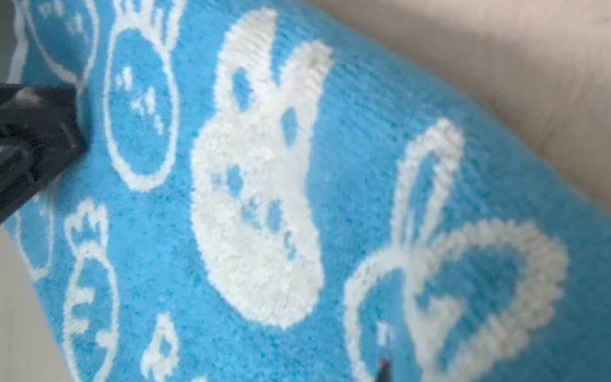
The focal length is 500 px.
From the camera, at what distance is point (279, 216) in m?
0.12

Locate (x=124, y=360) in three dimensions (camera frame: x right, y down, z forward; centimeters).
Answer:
(-5.0, 4.6, 18.1)

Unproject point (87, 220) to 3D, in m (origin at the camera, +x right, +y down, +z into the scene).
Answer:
(-0.067, 0.007, 0.192)

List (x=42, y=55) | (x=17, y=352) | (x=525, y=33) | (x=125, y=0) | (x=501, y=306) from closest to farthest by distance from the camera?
(x=501, y=306) → (x=525, y=33) → (x=125, y=0) → (x=42, y=55) → (x=17, y=352)

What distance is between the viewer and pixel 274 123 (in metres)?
0.11

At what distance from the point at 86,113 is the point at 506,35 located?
5.64 inches

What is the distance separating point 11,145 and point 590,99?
0.17 metres

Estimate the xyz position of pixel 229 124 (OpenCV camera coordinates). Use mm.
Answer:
(-16, -15, 125)

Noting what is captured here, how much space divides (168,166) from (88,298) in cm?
6.8

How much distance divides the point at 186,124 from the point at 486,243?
3.62 inches

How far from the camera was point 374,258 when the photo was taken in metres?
0.09

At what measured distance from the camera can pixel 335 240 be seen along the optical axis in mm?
103

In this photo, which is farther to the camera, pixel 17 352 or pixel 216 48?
pixel 17 352

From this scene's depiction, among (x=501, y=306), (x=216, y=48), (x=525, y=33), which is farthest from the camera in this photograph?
(x=216, y=48)

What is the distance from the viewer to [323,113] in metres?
0.10

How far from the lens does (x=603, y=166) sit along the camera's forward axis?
0.08 metres

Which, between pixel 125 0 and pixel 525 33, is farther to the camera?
pixel 125 0

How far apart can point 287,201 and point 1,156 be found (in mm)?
110

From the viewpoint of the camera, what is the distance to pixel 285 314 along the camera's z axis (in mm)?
118

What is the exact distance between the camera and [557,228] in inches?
2.53

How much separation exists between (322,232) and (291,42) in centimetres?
3.7

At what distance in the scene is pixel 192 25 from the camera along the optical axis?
5.12 inches

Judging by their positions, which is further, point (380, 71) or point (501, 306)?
point (380, 71)
